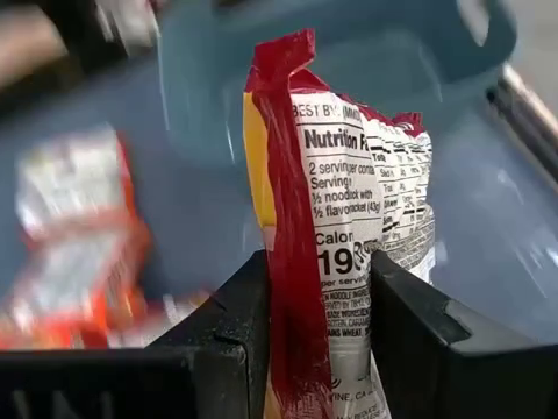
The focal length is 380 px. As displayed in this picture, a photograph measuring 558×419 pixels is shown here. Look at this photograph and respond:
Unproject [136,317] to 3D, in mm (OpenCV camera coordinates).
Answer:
(-123, 93, 333)

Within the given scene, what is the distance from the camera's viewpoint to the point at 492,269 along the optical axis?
1.055 feet

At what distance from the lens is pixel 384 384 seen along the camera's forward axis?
0.284 feet

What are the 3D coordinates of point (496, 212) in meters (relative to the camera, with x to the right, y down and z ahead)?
(0.198, 0.003, 0.337)

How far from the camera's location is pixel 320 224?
85 millimetres

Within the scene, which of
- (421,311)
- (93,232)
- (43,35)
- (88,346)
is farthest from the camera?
(43,35)

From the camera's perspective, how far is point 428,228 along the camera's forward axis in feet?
0.402

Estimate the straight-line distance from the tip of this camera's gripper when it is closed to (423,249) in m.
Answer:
0.034

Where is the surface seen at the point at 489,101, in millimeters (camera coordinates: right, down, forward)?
(213, -109, 375)

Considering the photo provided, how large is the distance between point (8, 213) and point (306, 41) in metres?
0.504

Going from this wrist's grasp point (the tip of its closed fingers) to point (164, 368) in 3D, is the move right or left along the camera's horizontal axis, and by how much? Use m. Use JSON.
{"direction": "left", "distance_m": 0.024}

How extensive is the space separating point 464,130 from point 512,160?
5.2 cm

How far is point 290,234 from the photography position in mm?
85

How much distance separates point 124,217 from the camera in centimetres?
39.5

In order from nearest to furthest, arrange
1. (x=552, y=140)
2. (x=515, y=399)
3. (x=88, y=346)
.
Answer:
(x=515, y=399) → (x=88, y=346) → (x=552, y=140)

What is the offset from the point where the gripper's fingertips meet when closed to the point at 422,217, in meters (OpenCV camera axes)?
(0.032, -0.016, 0.010)

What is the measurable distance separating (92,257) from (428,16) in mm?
408

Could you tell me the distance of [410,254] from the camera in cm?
11.2

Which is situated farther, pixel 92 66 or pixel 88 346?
pixel 92 66

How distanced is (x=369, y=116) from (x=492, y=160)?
12.18 inches

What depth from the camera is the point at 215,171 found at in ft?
1.374

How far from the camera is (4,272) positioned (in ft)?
1.424

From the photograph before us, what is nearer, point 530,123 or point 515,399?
point 515,399

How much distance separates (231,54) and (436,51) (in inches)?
8.39

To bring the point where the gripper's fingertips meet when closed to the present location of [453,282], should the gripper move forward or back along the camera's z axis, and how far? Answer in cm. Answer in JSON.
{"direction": "forward", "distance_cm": 21.6}

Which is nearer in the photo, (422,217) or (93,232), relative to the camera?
(422,217)
